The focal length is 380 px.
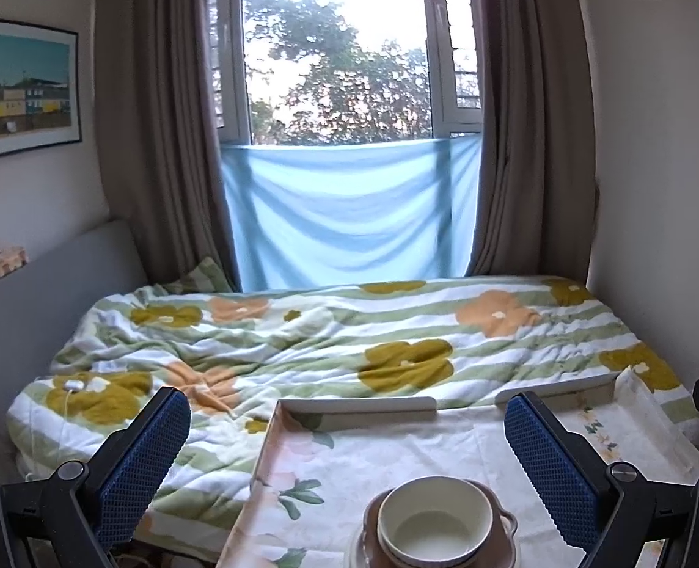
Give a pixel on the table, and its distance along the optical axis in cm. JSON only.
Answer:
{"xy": [300, 522], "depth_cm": 40.9}

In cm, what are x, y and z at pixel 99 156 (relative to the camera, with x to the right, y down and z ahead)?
(-112.0, -57.1, 134.7)

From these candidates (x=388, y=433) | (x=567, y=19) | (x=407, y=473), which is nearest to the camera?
(x=407, y=473)

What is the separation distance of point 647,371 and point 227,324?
4.451 feet

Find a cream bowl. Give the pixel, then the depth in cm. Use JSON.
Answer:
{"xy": [434, 527], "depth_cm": 33.2}

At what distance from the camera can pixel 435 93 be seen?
149.4 cm

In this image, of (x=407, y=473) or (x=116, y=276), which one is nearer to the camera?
(x=407, y=473)

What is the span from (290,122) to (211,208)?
1.726 ft

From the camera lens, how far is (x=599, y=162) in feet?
4.194

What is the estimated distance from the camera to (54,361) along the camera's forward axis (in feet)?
2.815

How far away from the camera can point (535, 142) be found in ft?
4.433

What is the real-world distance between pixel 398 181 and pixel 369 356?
2.910ft

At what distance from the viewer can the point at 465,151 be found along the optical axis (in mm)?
1564

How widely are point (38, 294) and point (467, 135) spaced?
179.1cm

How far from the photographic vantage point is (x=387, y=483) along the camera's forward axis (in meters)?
0.464

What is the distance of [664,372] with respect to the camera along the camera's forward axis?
76.8 centimetres

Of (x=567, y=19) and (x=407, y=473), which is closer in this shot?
(x=407, y=473)

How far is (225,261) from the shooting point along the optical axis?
1.712 m

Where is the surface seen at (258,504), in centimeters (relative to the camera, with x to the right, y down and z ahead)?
(-12.1, 29.3, 43.0)
